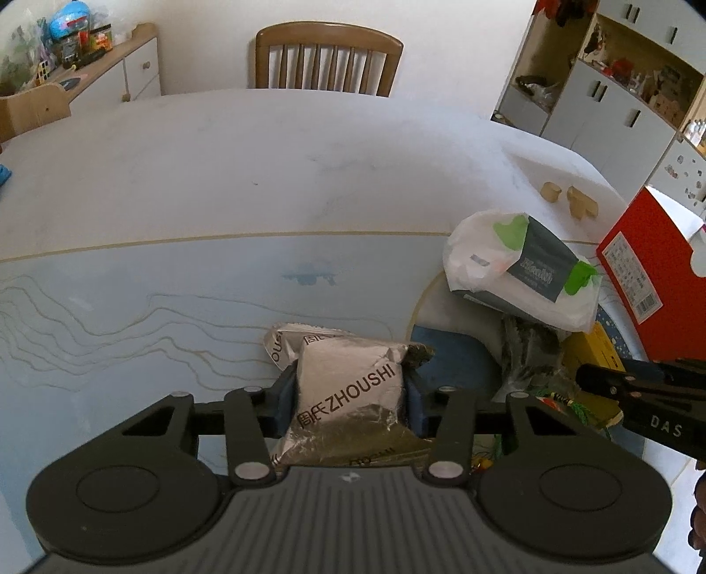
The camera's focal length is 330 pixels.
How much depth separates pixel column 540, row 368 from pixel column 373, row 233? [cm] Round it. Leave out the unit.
8
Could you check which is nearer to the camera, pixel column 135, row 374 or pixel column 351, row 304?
pixel column 135, row 374
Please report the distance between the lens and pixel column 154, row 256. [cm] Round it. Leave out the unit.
21
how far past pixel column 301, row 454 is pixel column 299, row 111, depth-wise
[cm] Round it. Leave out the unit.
25
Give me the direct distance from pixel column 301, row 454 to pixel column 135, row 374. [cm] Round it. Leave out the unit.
12
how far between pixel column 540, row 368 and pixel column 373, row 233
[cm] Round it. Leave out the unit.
16
